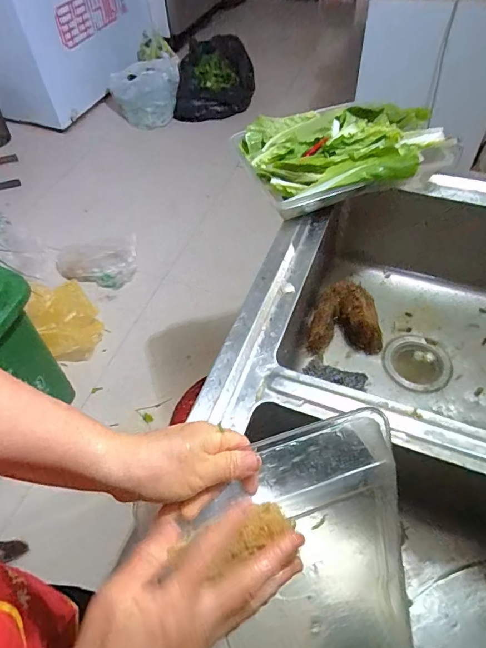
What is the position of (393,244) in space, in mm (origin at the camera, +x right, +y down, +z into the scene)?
(289, -153, 810)

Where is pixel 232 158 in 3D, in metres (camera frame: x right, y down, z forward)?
(-0.049, -0.784, 1.999)

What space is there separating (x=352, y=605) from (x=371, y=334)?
1.474 ft

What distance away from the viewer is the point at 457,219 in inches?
29.49

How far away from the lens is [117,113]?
2.138 metres

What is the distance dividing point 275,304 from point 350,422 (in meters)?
0.239

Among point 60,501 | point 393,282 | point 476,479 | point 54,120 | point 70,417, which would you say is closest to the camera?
point 70,417

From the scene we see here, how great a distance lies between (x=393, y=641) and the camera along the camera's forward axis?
1.337 feet

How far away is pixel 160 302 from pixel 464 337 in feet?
3.521

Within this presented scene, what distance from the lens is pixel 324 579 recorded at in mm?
351

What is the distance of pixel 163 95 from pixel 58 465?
2249mm

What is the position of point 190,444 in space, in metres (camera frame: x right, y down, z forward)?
(-0.039, 0.091, 0.318)

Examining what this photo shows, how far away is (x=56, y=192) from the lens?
188.5cm

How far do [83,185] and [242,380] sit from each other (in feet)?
5.680

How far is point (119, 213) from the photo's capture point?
1870 mm

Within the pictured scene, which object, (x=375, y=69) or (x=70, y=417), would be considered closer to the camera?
(x=70, y=417)

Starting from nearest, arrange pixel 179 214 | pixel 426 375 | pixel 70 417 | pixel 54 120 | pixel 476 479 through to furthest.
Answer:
pixel 70 417, pixel 476 479, pixel 426 375, pixel 179 214, pixel 54 120

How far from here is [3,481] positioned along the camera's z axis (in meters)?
1.175

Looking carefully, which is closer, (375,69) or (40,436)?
(40,436)

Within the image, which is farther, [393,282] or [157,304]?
[157,304]

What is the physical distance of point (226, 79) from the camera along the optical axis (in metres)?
2.217

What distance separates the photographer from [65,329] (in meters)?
1.356

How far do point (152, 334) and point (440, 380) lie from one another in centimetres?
100.4
